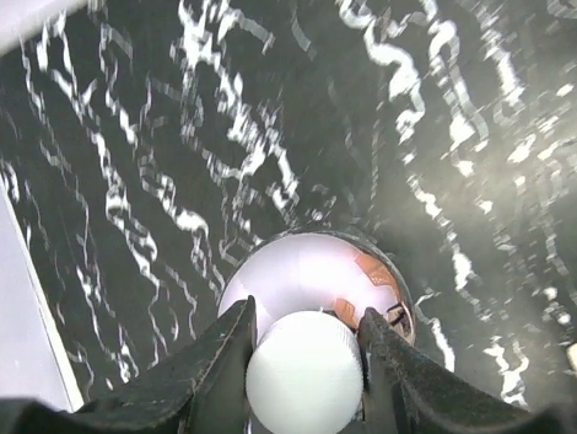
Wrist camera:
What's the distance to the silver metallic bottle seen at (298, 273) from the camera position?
6.3 inches

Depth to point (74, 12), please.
18.8 inches

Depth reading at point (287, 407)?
4.7 inches

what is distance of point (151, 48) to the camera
17.9 inches

